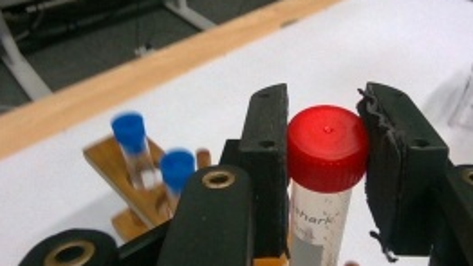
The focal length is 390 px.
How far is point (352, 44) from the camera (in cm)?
52.5
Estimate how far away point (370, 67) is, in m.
0.481
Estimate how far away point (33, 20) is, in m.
1.798
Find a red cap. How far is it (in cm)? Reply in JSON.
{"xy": [327, 145], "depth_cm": 8.8}
